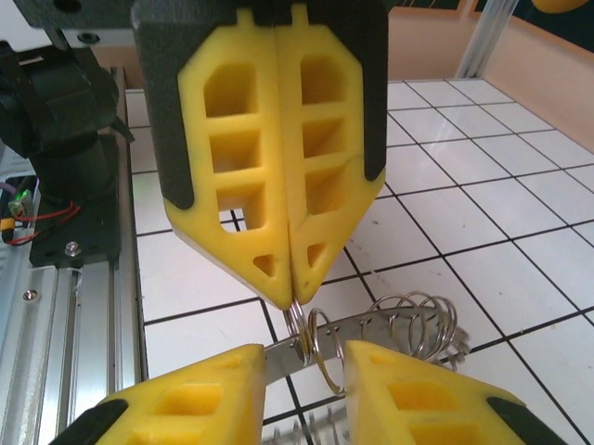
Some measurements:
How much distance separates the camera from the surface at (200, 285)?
~32.7 cm
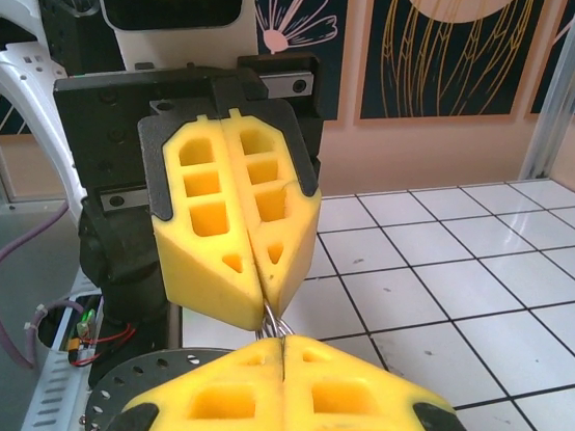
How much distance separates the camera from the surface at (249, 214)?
~11.6 cm
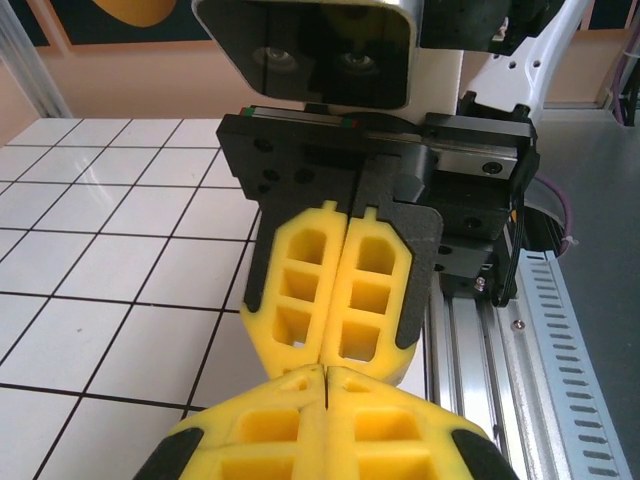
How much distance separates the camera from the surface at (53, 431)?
~32.8 cm
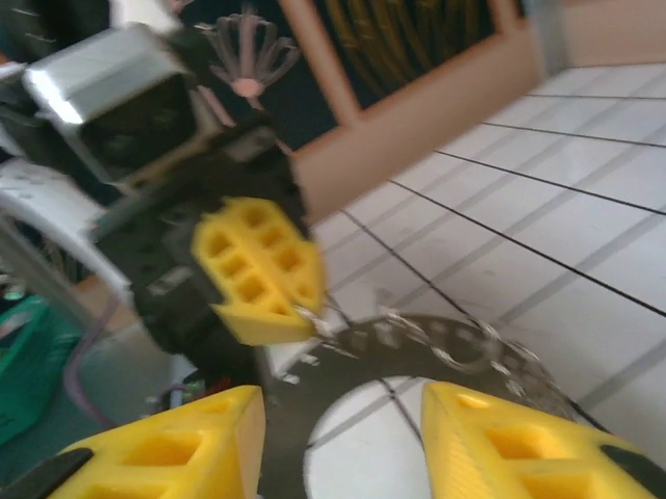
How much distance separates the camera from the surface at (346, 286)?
~52.4 cm
